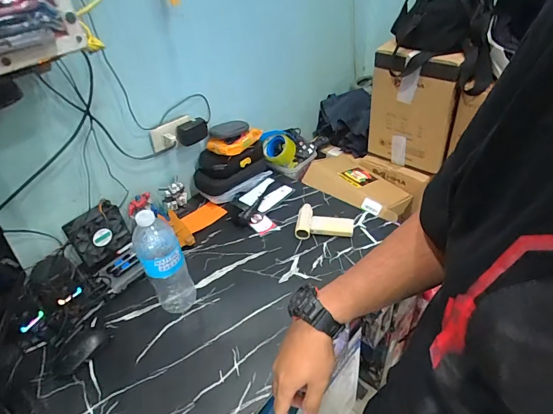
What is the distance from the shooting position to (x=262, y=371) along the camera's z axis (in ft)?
2.234

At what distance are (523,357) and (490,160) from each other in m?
0.131

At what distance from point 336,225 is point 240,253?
9.95 inches

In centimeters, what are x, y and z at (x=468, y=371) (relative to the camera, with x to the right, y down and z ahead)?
(14.1, 12.1, 27.1)

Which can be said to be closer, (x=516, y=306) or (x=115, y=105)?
(x=516, y=306)

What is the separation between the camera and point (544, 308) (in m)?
0.215

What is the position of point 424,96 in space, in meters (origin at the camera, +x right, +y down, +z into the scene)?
(0.405, -0.302, 1.007)

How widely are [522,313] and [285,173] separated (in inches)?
37.53

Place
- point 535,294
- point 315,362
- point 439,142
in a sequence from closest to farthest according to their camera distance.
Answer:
point 535,294, point 315,362, point 439,142

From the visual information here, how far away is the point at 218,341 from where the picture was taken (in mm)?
736

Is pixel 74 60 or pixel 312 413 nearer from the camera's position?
pixel 312 413

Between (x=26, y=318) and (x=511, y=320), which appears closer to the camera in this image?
(x=511, y=320)

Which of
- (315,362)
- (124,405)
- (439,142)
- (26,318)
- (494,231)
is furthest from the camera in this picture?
(439,142)

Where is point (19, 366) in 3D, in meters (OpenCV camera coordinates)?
(-0.507, 0.315, 0.727)

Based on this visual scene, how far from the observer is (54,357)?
72.5 centimetres

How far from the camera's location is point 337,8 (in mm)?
1346

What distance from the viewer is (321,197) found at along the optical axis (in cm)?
105.4

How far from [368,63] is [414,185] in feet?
2.298

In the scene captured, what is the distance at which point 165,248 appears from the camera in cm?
68.3

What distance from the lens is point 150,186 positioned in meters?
1.005

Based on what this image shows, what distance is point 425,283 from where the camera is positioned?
0.460 metres

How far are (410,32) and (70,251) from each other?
3.276 ft

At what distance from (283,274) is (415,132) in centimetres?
58.8
